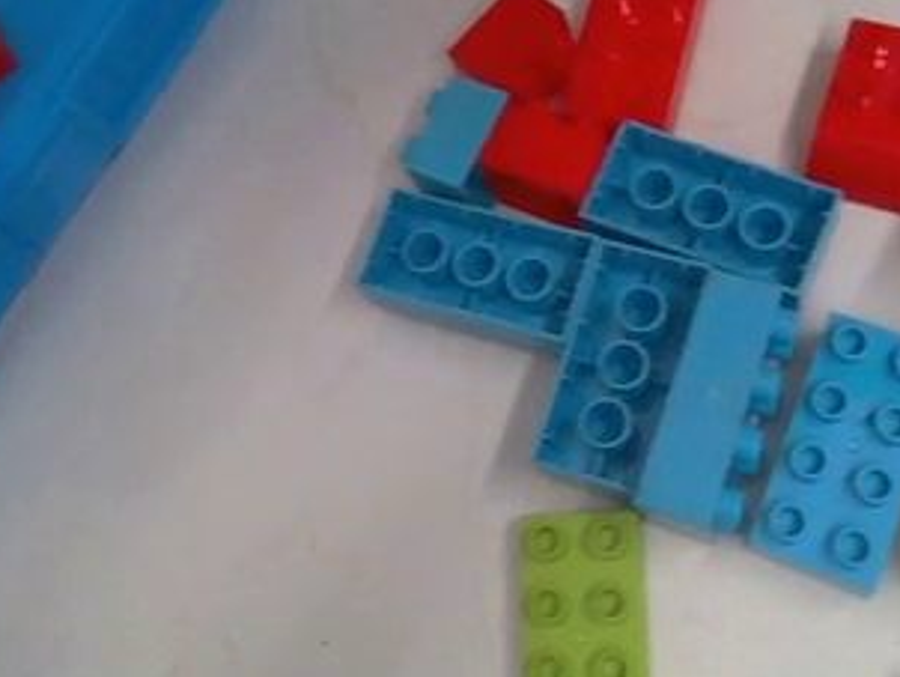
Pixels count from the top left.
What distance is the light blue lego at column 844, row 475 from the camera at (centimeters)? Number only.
28.7

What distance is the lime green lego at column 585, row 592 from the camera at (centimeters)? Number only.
30.1

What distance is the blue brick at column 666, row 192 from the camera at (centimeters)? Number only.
32.8

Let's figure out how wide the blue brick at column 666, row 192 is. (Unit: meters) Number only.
0.030

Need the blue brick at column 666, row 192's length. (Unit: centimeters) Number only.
6.4

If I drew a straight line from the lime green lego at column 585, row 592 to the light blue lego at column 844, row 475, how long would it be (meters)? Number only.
0.072

